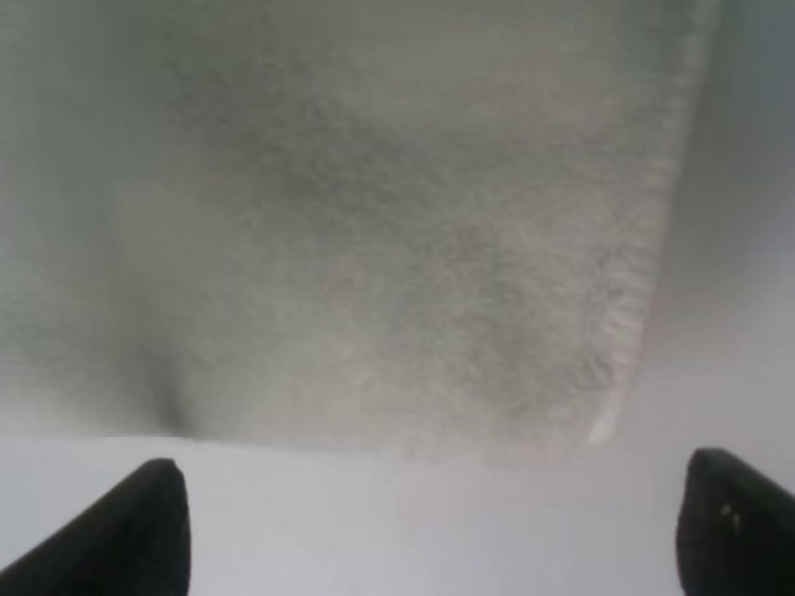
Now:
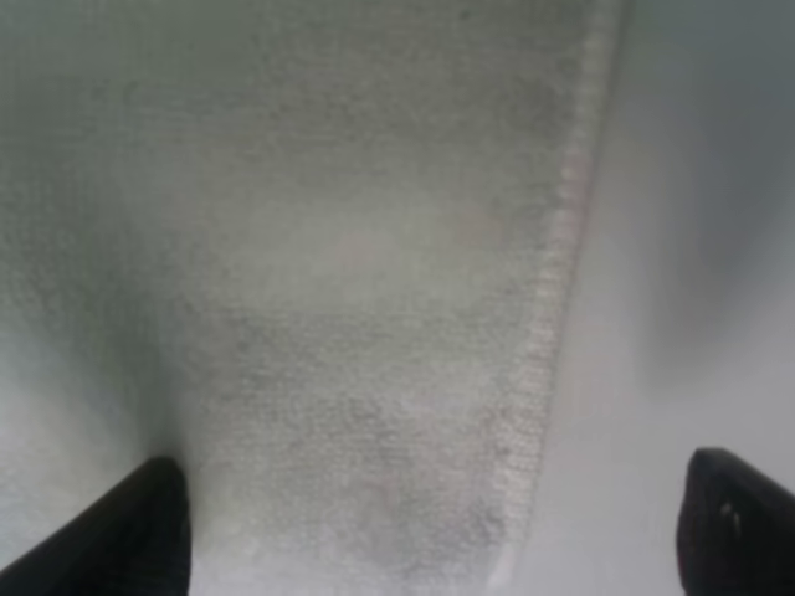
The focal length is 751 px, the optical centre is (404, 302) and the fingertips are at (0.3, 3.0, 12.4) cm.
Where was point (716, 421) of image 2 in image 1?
out of view
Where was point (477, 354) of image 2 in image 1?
[598, 186]
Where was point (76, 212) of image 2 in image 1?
out of view
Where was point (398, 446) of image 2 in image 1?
[512, 280]
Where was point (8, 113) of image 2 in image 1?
out of view
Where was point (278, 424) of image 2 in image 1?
[399, 244]
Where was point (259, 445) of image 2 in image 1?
[379, 265]
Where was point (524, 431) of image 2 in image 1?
[639, 271]
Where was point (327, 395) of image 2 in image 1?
[448, 218]
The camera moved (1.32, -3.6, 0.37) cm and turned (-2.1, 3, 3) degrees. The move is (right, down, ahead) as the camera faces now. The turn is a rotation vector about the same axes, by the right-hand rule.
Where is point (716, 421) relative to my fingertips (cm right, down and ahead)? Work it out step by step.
Same point in image 1: out of view, so can't triangulate
Depth by eye ≈ 13.6 cm
Right of the camera = (x − centre x) × depth ÷ focal length = (716 − 404) × 13.6 ÷ 751 = 5.7 cm
Down from the camera = (y − centre y) × depth ÷ focal length = (421 − 302) × 13.6 ÷ 751 = 2.2 cm
From the fingertips = (right, down, depth) − fingertips = (5.7, 2.2, 13.6) − (0.3, 3.0, 12.4) = (5.4, -0.8, 1.2) cm
Would the fingertips close on that exact spot? no
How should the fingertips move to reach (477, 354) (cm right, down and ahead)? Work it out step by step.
Same point in image 1: (598, 186)
Lens distortion: small
With the camera's turn undone = (598, 186) rotated by (2.1, -3, -3) degrees = (551, 150)
Disparity in y = 150 − 354 = -204 px
Pixels from centre = 150 − 302 = -152 px
Depth = (focal length × move down − pixels from centre × move ahead) ÷ disparity = (751 × (-3.6) − (-152) × 0.37) ÷ (-204) = (-2703.6 − (-56.24)) ÷ (-204) = -2647.36 ÷ (-204) = 13.0 cm
Right of the camera = (x − centre x) × depth ÷ focal length = (477 − 404) × 13.0 ÷ 751 = 1.3 cm
Down from the camera = (y − centre y) × depth ÷ focal length = (354 − 302) × 13.0 ÷ 751 = 0.9 cm
From the fingertips = (right, down, depth) − fingertips = (1.3, 0.9, 13.0) − (0.3, 3.0, 12.4) = (1.0, -2.1, 0.6) cm
Would the fingertips close on that exact spot? maybe
